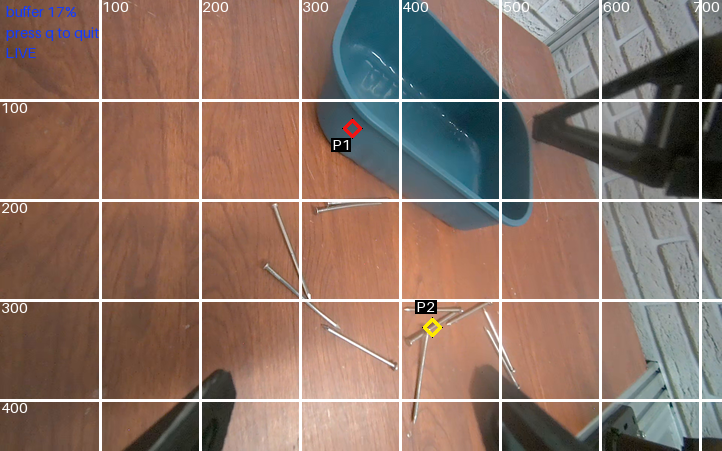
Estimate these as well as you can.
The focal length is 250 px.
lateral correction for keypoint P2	right: 74 millimetres
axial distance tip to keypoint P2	116 millimetres
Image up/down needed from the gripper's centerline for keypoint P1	up
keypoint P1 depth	200 millimetres
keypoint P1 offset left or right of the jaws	left: 3 millimetres
